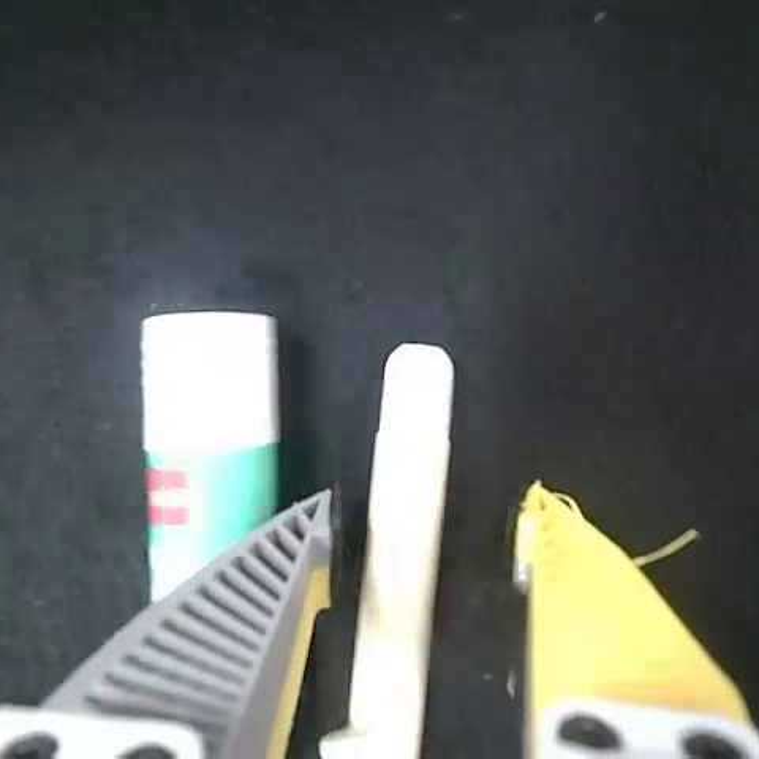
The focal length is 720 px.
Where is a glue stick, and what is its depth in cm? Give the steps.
Position in the image: (209, 443)
Endpoints: (146, 456), (277, 454)
Size in pixels = sqrt((277 - 146)^2 + (456 - 454)^2) = 131 px
Actual size: about 2.1 cm
Distance from the camera = focal length * actual size / size in pixels = 720 * 2.1 / 131 = 11.5 cm
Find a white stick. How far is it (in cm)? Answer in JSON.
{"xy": [405, 522], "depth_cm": 12.2}
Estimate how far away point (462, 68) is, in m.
0.122
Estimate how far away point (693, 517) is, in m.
0.124
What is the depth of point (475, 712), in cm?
12.8
